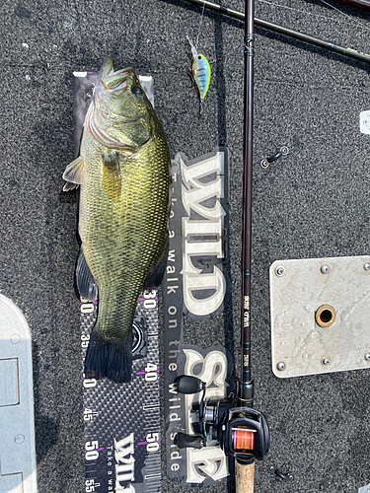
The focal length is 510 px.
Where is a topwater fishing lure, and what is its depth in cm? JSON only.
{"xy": [200, 71], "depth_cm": 72.3}
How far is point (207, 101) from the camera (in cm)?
75.2
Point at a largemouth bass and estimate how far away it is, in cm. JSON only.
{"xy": [119, 212], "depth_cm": 61.4}
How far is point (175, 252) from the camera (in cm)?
74.1
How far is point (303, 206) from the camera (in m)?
0.794
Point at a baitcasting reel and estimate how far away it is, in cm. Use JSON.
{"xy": [225, 425], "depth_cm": 67.7}
